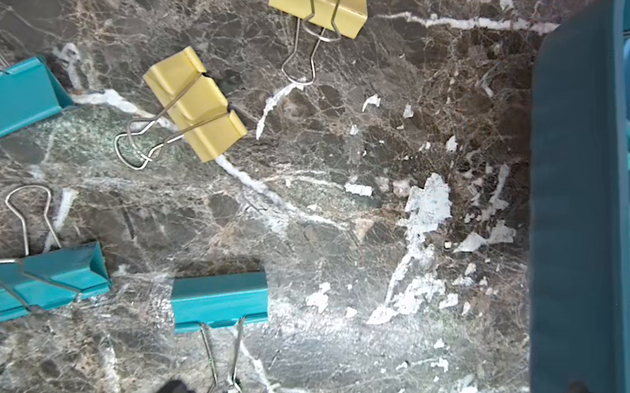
Give the 3D distance separating point (579,160) and point (521,100).
0.102 meters
Give the 3D distance separating point (364,356) and point (73,315).
0.170 meters
Give the 3D distance separating point (266,383) and point (270,250).
0.082 meters
What's the camera depth reading for point (73,315)?
0.251 meters
If I'm looking through this camera, how far away is point (218,41)?
0.229 meters
Say the depth of point (266,383).
0.281 meters
Where along the depth axis is point (270,250), counting from the camera?
0.262 meters
